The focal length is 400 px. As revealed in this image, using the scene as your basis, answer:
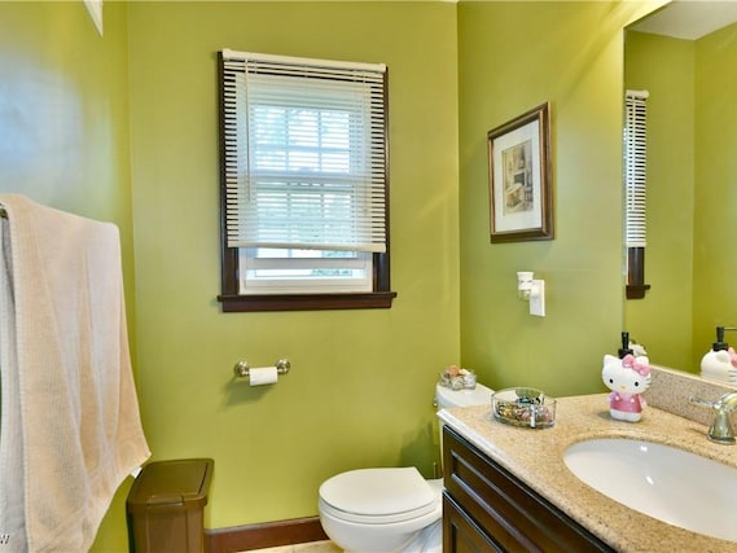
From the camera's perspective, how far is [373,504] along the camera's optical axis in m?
1.59

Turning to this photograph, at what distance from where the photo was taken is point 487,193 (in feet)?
6.34

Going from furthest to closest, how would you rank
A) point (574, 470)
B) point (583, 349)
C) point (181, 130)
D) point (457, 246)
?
1. point (457, 246)
2. point (181, 130)
3. point (583, 349)
4. point (574, 470)

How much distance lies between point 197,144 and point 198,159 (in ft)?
0.24

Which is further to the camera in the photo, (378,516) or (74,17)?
(378,516)

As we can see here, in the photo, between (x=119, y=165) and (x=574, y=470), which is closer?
(x=574, y=470)

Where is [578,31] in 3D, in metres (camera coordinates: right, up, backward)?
(0.75, 0.88, -1.46)

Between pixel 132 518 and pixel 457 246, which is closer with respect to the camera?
pixel 132 518

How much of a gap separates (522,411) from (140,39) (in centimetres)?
215

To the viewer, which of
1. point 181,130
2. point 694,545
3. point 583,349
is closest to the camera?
point 694,545

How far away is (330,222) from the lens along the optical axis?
198 centimetres

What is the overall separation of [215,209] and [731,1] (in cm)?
189

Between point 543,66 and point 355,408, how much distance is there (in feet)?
5.75

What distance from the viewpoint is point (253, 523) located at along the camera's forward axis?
6.29ft

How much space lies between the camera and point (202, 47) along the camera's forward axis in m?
1.83

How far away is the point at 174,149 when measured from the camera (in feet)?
5.94

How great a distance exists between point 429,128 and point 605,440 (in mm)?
1655

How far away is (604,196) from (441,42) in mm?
1298

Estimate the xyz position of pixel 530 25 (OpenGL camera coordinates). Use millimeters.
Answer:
(662, 1034, -1667)

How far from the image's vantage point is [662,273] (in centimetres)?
124

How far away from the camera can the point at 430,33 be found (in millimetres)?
2121

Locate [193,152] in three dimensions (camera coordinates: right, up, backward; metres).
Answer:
(-0.83, 0.59, -1.84)

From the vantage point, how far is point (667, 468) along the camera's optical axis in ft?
3.21
